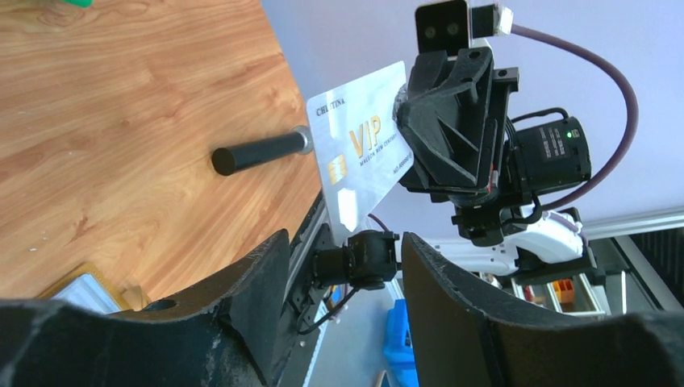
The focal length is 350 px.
The camera depth at the spot at pixel (227, 18) is 53 cm.
The spot at pixel (75, 90) appears at a camera distance of 30 cm.
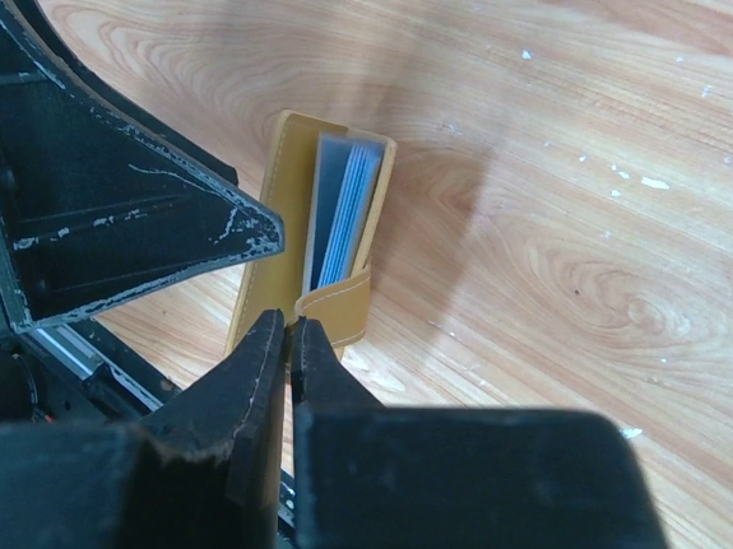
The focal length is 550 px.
The camera depth at the spot at pixel (464, 177) is 24 cm.
The spot at pixel (385, 102) appears at a camera distance of 25 cm.
